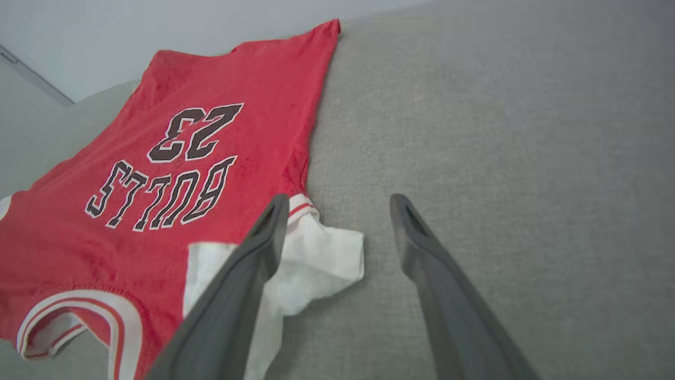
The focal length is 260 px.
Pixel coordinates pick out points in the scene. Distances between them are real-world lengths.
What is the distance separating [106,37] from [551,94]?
0.91m

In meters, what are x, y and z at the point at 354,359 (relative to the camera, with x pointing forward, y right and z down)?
(0.146, 0.010, 0.099)

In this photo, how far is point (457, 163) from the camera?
18.6 cm

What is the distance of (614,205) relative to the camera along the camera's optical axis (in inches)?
5.84

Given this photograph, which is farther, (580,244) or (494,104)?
(494,104)

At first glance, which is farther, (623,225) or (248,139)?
(248,139)

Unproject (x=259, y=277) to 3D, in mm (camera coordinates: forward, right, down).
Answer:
(77, -23, 27)

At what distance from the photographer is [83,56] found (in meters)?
0.66

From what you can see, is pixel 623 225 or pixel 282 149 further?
pixel 282 149

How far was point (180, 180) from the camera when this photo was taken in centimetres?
24.7

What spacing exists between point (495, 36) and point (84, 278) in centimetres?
44.7

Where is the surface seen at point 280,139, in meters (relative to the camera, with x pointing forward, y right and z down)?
(0.241, -0.053, -0.045)

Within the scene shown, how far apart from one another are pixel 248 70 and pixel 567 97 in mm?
337

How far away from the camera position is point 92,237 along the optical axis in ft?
0.76

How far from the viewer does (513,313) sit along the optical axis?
5.41 inches

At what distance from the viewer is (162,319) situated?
0.17 m

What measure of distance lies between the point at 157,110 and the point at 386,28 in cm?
31.8

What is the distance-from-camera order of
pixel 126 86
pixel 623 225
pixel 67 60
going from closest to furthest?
1. pixel 623 225
2. pixel 126 86
3. pixel 67 60

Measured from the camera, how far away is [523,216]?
15.9cm

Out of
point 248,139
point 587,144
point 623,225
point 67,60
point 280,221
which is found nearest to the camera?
point 280,221

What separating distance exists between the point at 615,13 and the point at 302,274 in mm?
396

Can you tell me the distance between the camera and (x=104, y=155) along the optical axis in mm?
304

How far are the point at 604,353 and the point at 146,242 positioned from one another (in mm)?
311
